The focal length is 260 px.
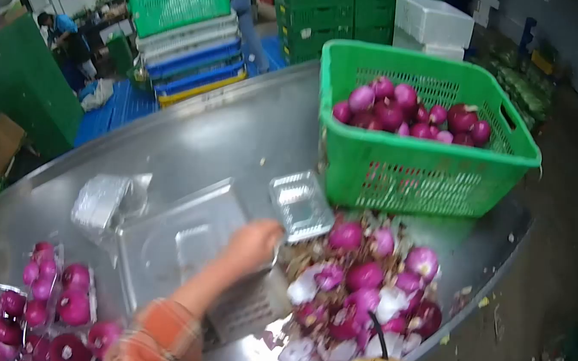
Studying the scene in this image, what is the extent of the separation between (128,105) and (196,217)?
2.207 meters

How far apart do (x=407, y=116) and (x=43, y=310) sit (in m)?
1.137

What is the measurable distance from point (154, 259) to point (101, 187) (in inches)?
11.58

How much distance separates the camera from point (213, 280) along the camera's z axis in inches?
13.55

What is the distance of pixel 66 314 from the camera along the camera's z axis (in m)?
0.401

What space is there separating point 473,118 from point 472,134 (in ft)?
0.290

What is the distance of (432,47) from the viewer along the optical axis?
5.725ft

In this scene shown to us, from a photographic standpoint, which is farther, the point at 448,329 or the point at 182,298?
the point at 448,329

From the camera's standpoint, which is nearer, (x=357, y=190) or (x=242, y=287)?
(x=242, y=287)

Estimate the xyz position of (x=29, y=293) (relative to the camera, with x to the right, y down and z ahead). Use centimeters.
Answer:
(-64.9, 30.4, 37.5)

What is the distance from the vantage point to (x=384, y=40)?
2.189 m

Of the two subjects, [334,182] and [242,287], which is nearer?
[242,287]

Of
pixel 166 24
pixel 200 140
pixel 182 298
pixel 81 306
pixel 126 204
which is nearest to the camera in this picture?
pixel 182 298

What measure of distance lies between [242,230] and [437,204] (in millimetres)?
518

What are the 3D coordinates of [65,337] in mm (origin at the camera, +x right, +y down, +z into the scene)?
(-468, 355, 337)

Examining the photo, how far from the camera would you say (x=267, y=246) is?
40.9 centimetres

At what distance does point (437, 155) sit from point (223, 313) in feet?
1.808

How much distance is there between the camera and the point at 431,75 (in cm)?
74.4

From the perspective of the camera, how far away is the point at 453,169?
20.16 inches

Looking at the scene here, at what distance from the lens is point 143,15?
41.53 inches

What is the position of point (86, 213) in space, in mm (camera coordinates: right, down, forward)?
(-534, 91, 545)

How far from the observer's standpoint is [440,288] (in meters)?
0.545

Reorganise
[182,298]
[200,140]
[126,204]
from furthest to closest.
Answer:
[200,140] > [126,204] > [182,298]
